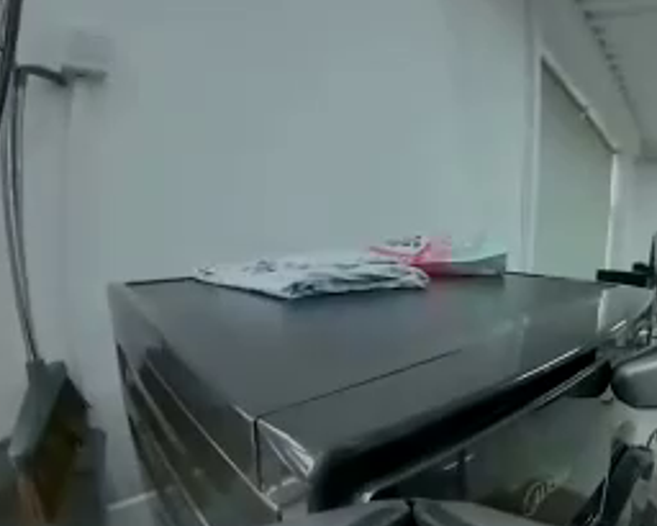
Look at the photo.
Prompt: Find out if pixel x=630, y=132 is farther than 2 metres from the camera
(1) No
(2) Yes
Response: 2

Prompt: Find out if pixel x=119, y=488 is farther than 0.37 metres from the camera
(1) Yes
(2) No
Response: 1

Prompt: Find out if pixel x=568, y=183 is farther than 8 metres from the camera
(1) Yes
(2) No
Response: 2

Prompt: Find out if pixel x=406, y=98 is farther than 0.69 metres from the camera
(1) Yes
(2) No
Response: 1

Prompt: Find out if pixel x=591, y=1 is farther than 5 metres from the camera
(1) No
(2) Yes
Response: 1

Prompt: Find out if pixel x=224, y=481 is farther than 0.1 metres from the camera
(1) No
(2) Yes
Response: 2

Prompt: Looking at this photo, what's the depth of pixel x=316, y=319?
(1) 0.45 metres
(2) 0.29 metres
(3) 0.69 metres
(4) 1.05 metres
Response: 2

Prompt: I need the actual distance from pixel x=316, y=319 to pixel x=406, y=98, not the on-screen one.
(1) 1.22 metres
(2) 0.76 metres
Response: 1

